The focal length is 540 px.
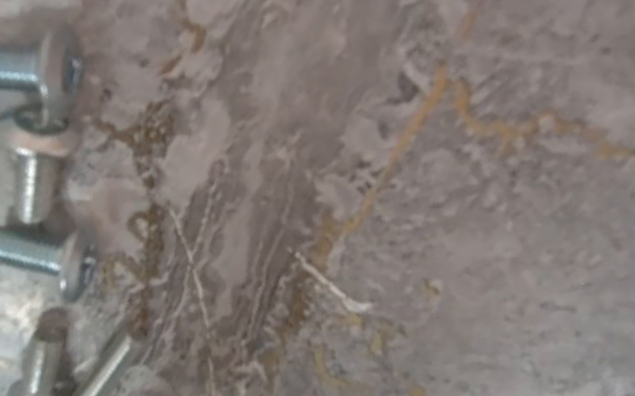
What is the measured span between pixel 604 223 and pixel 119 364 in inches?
3.40

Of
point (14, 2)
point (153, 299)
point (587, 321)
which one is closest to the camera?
point (14, 2)

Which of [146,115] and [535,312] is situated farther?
[535,312]

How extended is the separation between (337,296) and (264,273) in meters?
0.01

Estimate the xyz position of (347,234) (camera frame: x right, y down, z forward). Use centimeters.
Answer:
(0.4, 0.6, 9.4)

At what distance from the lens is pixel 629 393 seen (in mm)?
121

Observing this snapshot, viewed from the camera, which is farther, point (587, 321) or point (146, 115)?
point (587, 321)

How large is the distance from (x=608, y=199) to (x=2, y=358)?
10.8 cm

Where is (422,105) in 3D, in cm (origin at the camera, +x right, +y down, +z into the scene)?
(1.5, -1.3, 8.9)

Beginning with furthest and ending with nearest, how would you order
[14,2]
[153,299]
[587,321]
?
[587,321] → [153,299] → [14,2]

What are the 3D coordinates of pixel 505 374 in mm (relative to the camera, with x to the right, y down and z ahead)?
(34, 31, 113)

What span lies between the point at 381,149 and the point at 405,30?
0.056ft

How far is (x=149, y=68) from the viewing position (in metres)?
0.08

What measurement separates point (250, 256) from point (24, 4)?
0.05 meters

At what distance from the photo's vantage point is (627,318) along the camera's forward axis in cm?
11.3

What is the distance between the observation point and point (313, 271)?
0.10 meters

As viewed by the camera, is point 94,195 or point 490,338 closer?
point 94,195

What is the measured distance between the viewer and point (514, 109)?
0.305ft

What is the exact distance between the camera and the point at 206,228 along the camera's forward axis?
88 mm

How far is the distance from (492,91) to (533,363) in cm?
5.1

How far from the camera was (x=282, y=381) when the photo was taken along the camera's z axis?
4.05 inches

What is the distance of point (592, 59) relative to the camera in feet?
0.30

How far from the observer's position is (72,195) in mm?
81
